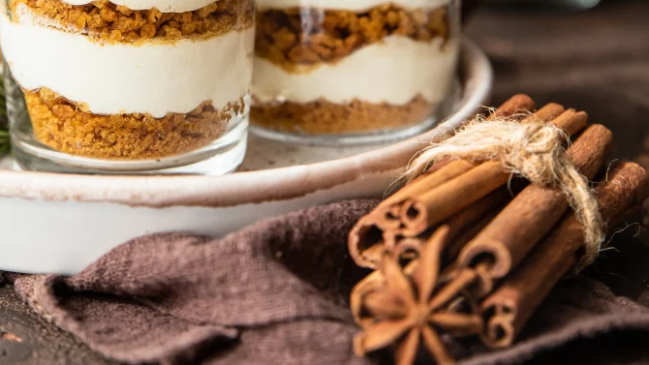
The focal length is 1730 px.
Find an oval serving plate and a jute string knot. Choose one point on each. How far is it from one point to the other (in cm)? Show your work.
Oval serving plate: pixel (80, 202), depth ≈ 47.2 cm
Jute string knot: pixel (526, 162), depth ≈ 47.4 cm
Gap across the image ≈ 12.3 cm
Depth gap = 47.4 - 47.2 = 0.2 cm
Straight-line distance = √(gap across the image² + depth gap²) = √(12.3² + 0.2²) = 12.3 cm
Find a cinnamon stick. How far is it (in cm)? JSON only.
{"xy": [425, 182], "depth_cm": 46.6}
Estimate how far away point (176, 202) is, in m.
0.47
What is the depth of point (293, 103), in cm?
54.0
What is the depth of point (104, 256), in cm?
47.2
